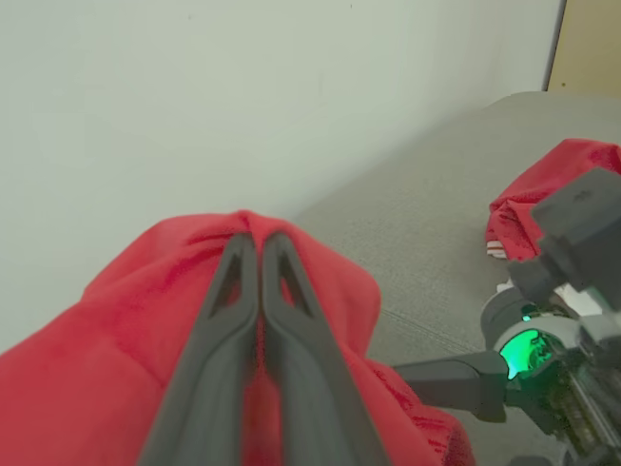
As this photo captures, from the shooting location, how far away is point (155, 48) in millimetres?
464

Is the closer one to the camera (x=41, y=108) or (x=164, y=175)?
(x=41, y=108)

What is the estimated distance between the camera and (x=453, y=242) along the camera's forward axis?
51.6 centimetres

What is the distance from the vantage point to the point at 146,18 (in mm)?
444

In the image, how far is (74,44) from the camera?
39.7 centimetres

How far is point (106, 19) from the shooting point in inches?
16.18

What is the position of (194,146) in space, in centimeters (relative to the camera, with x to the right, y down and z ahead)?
(-14.3, -10.7, 55.6)

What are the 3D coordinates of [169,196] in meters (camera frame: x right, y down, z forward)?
(-0.172, -0.045, 0.554)

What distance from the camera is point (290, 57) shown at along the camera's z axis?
628mm

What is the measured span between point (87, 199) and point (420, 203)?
0.392 m

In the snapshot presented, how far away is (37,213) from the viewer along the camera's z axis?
1.421 ft

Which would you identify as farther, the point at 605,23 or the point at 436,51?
the point at 605,23

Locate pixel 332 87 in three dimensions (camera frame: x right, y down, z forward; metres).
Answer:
(0.036, -0.232, 0.724)

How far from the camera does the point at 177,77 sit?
0.499m

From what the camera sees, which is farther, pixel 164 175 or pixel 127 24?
pixel 164 175

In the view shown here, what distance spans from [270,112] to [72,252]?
1.044ft

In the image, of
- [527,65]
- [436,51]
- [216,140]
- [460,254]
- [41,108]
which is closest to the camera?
[41,108]

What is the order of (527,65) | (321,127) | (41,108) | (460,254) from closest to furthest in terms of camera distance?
(41,108), (460,254), (321,127), (527,65)

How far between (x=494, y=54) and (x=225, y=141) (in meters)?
0.887

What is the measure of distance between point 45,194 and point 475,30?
0.982 meters

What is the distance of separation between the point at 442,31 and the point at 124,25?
0.709m

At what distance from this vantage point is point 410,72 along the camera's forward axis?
34.94 inches

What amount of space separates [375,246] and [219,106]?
25.6cm
